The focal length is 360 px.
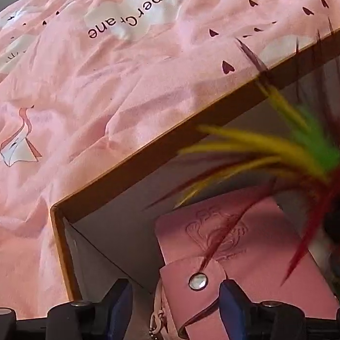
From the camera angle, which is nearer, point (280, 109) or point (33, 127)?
point (280, 109)

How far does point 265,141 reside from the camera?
0.17 meters

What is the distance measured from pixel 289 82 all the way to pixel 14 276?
0.27 metres

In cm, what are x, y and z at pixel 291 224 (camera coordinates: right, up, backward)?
(6.2, -2.7, -17.9)

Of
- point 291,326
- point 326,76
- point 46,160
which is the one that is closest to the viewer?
point 291,326

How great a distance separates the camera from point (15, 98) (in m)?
0.53

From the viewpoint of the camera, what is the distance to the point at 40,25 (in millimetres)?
777

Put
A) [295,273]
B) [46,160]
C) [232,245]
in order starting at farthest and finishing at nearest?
1. [46,160]
2. [232,245]
3. [295,273]

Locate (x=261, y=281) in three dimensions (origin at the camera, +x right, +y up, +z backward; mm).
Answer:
(42, -51, -160)

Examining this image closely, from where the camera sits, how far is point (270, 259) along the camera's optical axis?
0.17m

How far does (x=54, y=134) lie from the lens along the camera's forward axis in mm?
421

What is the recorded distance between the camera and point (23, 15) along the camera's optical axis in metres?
0.93

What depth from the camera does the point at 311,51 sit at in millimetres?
186

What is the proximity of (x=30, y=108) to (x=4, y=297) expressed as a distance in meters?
0.29

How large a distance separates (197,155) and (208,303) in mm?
77

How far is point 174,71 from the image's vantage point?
34.8 cm

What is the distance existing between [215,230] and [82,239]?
0.07 m

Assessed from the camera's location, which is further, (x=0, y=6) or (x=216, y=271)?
(x=0, y=6)

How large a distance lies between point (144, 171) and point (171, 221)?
3.4 centimetres

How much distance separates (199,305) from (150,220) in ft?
0.22

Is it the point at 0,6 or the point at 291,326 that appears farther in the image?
the point at 0,6

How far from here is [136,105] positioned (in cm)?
34.6

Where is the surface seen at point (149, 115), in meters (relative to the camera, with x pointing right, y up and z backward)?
(-0.019, 0.052, -0.342)
